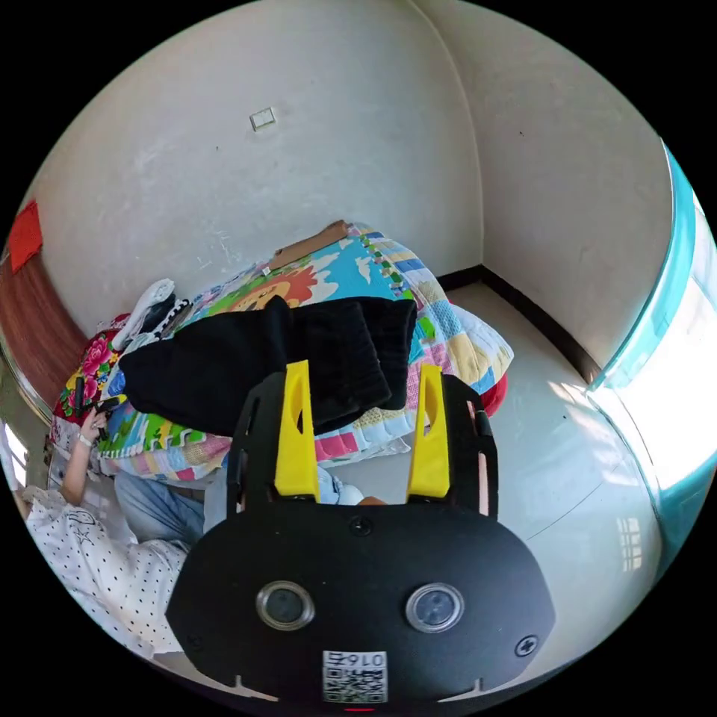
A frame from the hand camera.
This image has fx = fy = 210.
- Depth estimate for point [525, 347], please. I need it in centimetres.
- The distance between the lens and point [525, 347] is 104.4 cm.
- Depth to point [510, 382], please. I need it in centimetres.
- From the lens, point [510, 382] is about 94.2 cm away.
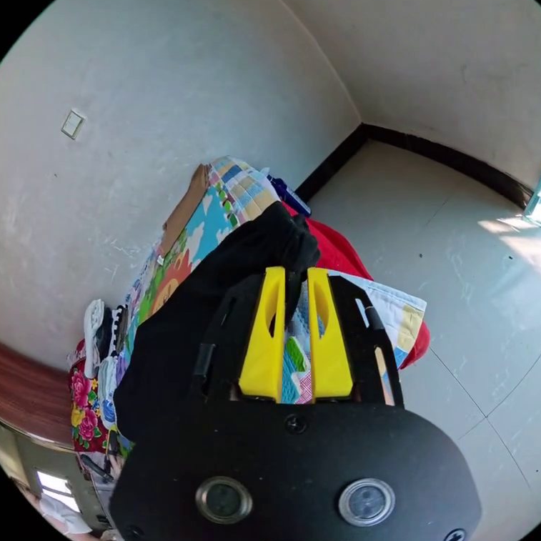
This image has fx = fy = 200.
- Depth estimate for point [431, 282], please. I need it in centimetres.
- The distance between the lens and point [431, 282] is 71.3 cm.
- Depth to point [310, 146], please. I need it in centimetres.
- From the lens, point [310, 146] is about 118.0 cm away.
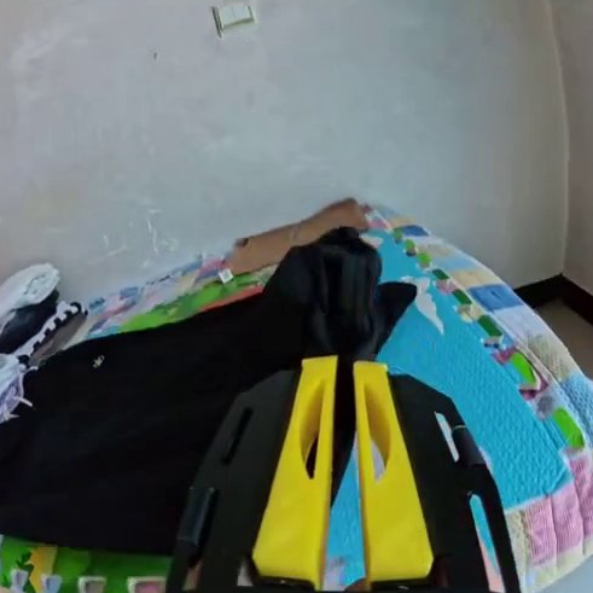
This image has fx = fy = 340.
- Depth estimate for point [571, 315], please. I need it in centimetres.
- The distance between the lens and point [571, 315] is 135.2 cm.
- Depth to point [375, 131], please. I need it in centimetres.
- From the lens, point [375, 131] is about 114.4 cm away.
